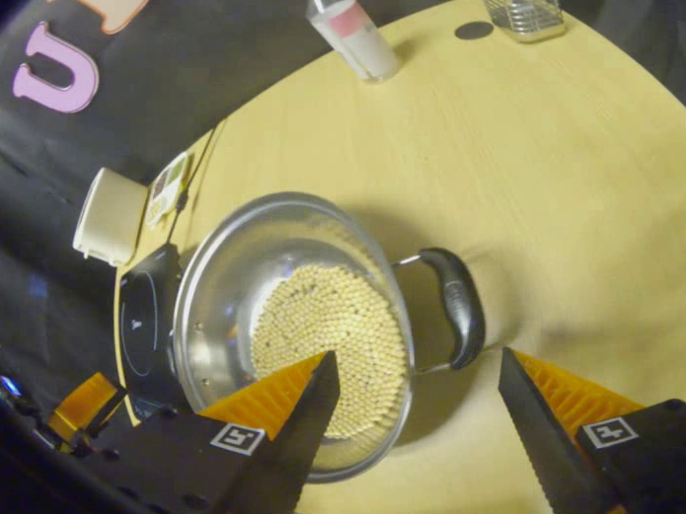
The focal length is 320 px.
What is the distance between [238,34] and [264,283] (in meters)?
0.489

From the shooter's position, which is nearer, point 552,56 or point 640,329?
point 640,329

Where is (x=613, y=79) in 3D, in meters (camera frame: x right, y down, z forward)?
(0.262, -0.203, 0.181)

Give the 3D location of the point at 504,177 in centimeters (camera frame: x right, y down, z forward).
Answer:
(13.5, -7.6, 23.5)

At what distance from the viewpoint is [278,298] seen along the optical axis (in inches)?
13.33

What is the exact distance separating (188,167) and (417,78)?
0.537 meters

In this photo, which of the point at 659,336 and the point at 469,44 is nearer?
the point at 659,336

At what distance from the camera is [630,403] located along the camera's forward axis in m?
0.063

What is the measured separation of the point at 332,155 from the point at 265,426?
1.114ft

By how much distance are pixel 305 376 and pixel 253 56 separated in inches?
23.77

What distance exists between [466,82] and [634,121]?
192mm

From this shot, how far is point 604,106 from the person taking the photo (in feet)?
0.612

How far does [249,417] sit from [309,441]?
26 mm

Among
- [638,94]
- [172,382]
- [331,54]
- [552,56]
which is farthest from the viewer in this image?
[331,54]

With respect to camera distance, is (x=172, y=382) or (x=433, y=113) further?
(x=172, y=382)

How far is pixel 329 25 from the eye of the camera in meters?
0.271

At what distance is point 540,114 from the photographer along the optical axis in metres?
0.226

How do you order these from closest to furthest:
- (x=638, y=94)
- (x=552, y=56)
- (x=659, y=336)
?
(x=659, y=336), (x=638, y=94), (x=552, y=56)

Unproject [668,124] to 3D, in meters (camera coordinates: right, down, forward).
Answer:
(0.285, -0.131, 0.143)

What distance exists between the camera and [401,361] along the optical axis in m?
0.240

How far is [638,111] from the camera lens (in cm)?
16.4

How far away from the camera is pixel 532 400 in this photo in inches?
3.51

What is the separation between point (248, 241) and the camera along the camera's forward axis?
0.320m
